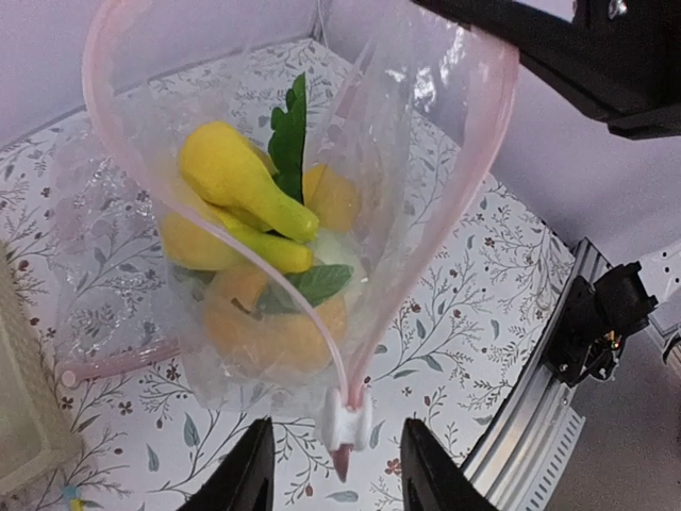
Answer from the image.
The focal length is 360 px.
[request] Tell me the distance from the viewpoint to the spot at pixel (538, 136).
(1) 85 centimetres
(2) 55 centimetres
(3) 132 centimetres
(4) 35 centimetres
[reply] 2
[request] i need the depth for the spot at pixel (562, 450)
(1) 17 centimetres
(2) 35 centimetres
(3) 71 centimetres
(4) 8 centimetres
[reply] 2
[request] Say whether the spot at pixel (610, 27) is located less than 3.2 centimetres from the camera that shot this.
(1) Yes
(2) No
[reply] 2
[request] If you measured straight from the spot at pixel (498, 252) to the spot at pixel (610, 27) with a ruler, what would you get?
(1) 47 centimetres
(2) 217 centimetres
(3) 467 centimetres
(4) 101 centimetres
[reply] 1
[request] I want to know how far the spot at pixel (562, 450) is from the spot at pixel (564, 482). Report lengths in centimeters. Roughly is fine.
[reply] 4 centimetres
